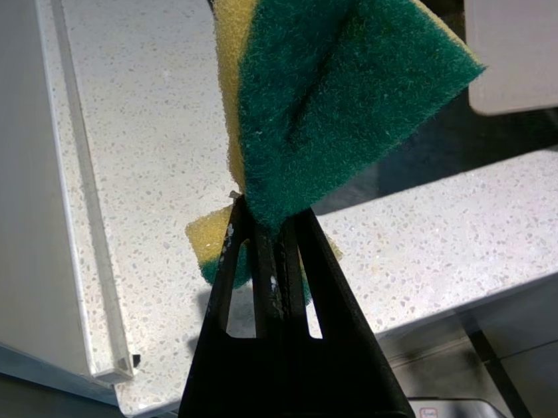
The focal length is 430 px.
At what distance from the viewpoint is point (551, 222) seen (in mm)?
367

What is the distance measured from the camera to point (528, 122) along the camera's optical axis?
0.42 m

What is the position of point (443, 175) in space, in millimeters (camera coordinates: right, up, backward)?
(141, 29, -390)

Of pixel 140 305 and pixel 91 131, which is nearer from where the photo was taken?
pixel 140 305

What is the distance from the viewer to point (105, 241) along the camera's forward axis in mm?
328

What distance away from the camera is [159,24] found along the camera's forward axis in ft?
1.53

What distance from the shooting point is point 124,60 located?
0.44 m

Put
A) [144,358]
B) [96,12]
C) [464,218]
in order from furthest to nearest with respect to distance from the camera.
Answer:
[96,12], [464,218], [144,358]

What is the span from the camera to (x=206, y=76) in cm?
43.0

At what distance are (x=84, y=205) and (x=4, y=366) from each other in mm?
141

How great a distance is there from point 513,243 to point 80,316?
32.8cm

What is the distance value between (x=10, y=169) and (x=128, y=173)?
13.2cm

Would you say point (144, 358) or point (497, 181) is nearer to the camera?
point (144, 358)

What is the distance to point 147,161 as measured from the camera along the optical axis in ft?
1.23

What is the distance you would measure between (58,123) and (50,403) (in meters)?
0.22

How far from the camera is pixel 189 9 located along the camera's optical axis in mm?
484

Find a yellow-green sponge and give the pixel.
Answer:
(331, 91)

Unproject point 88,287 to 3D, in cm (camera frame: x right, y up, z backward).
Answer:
(-13.1, -5.4, -28.3)
